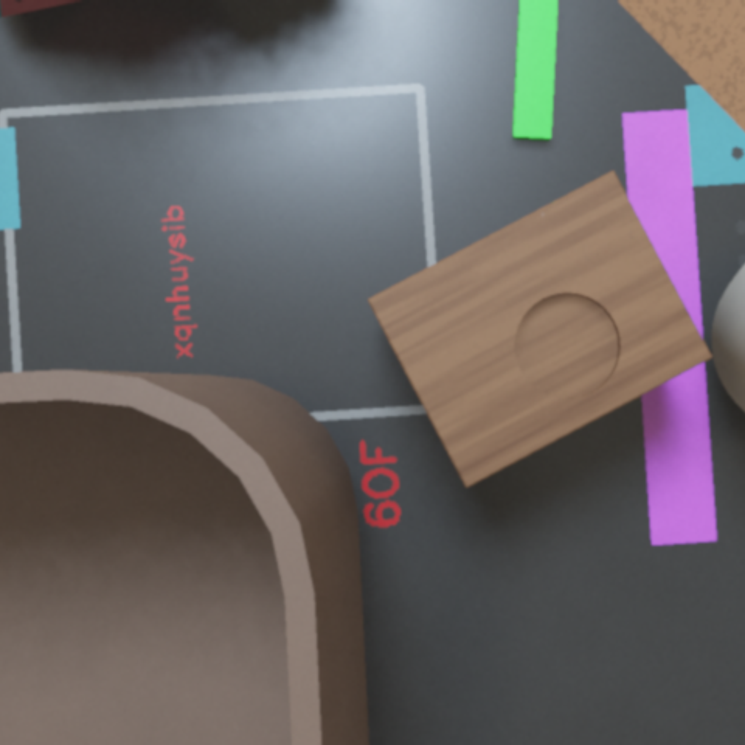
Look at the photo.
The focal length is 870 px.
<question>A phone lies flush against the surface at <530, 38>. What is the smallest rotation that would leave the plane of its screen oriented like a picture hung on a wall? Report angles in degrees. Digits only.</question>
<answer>90</answer>
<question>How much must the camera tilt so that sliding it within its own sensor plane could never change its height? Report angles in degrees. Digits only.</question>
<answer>3</answer>
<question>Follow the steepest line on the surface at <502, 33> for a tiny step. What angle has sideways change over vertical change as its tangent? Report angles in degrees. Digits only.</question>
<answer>90</answer>
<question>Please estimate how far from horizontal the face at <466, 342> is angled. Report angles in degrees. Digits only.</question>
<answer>0</answer>
